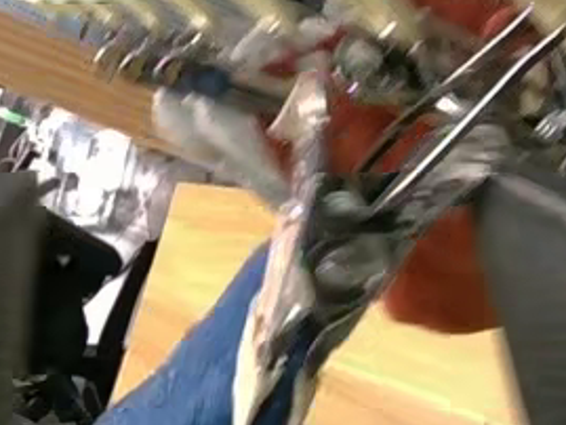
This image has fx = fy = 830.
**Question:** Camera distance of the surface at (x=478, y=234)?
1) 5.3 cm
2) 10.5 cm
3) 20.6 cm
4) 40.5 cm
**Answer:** 2

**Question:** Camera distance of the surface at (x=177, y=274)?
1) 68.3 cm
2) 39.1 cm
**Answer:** 1

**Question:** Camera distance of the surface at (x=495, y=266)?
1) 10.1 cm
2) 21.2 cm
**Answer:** 1

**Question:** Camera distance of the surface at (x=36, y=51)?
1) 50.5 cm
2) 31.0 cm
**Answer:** 1

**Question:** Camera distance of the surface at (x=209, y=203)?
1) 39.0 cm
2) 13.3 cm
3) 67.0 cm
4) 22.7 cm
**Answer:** 3

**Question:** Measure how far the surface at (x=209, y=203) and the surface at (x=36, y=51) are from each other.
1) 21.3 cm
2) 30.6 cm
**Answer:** 1

